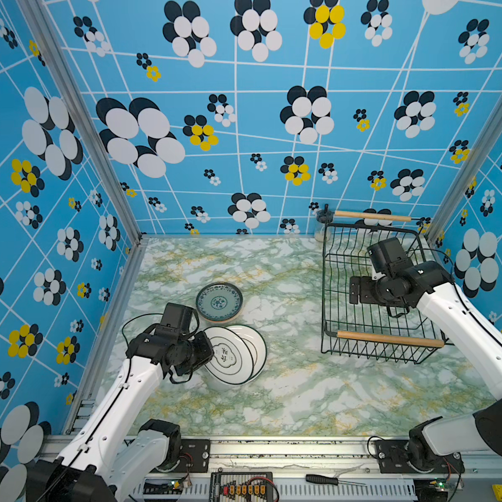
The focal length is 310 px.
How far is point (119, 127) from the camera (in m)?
0.921
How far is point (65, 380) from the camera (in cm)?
85.1
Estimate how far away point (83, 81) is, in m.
0.828
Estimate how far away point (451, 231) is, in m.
1.157
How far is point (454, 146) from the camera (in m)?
0.973
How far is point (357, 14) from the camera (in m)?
0.734
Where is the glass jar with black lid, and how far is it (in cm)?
(324, 217), 115.6 cm
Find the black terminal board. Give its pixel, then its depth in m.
(234, 486), 0.698 m
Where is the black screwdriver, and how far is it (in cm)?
(327, 480), 71.4 cm
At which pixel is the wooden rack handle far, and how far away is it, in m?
(367, 215), 1.015 m
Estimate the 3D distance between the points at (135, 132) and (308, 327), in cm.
80.6
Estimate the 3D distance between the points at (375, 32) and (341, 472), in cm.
107.0
